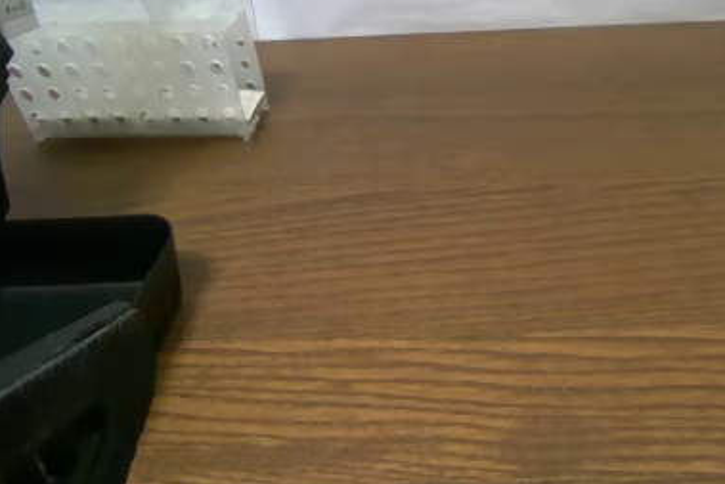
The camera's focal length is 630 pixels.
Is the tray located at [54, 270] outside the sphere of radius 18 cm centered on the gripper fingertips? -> yes
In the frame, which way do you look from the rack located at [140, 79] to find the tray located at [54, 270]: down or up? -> down
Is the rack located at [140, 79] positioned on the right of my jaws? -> no
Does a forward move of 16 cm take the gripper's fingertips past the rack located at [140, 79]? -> no
